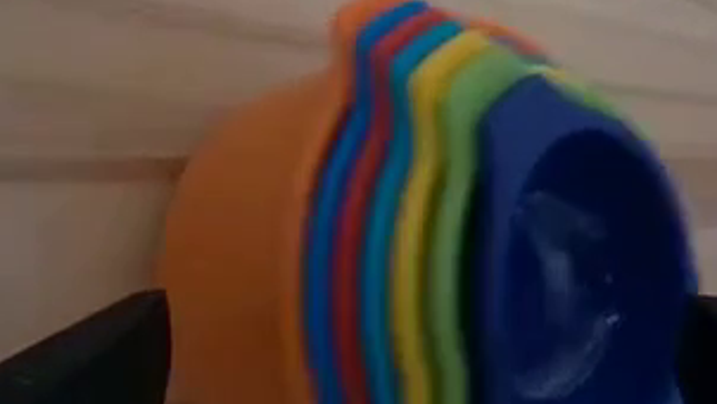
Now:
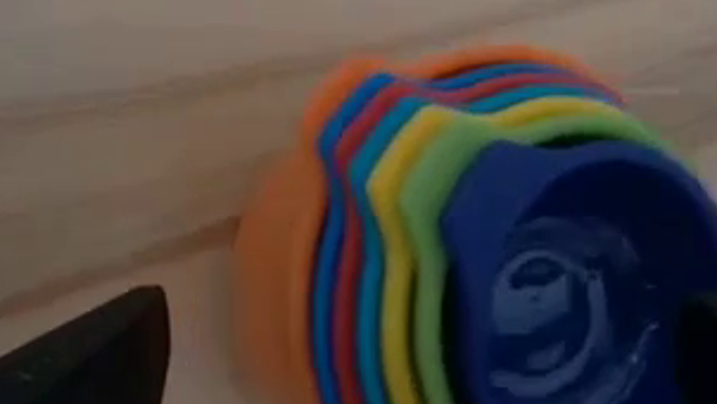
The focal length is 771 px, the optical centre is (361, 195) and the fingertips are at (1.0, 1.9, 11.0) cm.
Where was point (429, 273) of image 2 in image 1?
[458, 178]
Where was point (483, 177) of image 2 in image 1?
[519, 102]
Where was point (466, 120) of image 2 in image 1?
[505, 52]
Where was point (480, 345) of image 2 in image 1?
[497, 263]
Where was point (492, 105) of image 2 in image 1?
[519, 58]
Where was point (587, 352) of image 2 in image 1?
[550, 328]
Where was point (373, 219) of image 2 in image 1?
[408, 115]
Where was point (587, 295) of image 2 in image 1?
[550, 274]
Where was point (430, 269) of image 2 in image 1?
[460, 175]
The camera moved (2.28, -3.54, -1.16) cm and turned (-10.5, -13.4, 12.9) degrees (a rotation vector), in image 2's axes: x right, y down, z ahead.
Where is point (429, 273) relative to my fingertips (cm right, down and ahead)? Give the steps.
In image 1: (458, 178)
Lens distortion: small
Corrected for the turn = (458, 178) rotated by (10.5, 13.4, -12.9) degrees = (630, -15)
Shift in y = -15 − 273 = -288 px
Pixels from centre = -15 − 195 = -210 px
Depth = (focal length × move down − pixels from centre × move ahead) ÷ shift = (771 × (-3.54) − (-210) × (-1.16)) ÷ (-288) = (-2729.34 − 243.6) ÷ (-288) = -2972.94 ÷ (-288) = 10.3 cm
Right of the camera = (x − centre x) × depth ÷ focal length = (429 − 361) × 10.3 ÷ 771 = 0.9 cm
Down from the camera = (y − centre y) × depth ÷ focal length = (273 − 195) × 10.3 ÷ 771 = 1.0 cm
From the fingertips = (right, down, depth) − fingertips = (0.9, 1.0, 10.3) − (1.0, 1.9, 11.0) = (-0.1, -0.9, -0.7) cm
Between the fingers? maybe
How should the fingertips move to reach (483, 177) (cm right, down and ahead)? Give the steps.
In image 1: (519, 102)
Lens distortion: small
Corrected for the turn = (519, 102) rotated by (10.5, 13.4, -12.9) degrees = (685, -119)
Shift in y = -119 − 177 = -296 px
Pixels from centre = -119 − 195 = -314 px
Depth = (focal length × move down − pixels from centre × move ahead) ÷ shift = (771 × (-3.54) − (-314) × (-1.16)) ÷ (-296) = (-2729.34 − 364.24) ÷ (-296) = -3093.58 ÷ (-296) = 10.5 cm
Right of the camera = (x − centre x) × depth ÷ focal length = (483 − 361) × 10.5 ÷ 771 = 1.7 cm
Down from the camera = (y − centre y) × depth ÷ focal length = (177 − 195) × 10.5 ÷ 771 = -0.2 cm
From the fingertips = (right, down, depth) − fingertips = (1.7, -0.2, 10.5) − (1.0, 1.9, 11.0) = (0.7, -2.1, -0.5) cm
Between the fingers? no
